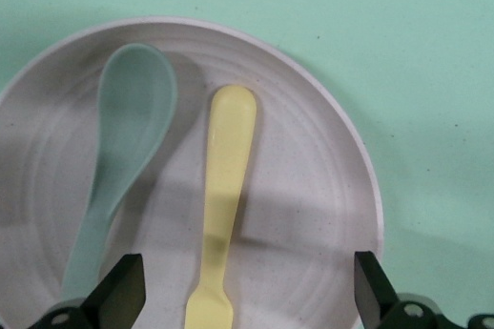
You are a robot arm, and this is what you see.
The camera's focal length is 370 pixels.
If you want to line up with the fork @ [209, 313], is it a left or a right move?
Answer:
Left, that's it.
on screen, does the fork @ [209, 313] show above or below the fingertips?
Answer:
In the frame, the fork @ [209, 313] is below the fingertips.
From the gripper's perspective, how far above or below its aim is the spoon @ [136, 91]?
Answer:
That's 7.5 cm up, gripper frame.
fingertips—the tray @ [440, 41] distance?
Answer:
It measures 13.5 cm.
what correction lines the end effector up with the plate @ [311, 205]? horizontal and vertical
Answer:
Move 3.0 cm right and 1.6 cm up.
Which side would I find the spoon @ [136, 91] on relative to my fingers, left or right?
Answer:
Left, that's it.
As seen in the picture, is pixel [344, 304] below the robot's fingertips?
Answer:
Yes.
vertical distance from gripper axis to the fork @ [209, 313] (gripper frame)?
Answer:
Shift 4.2 cm down to line up.
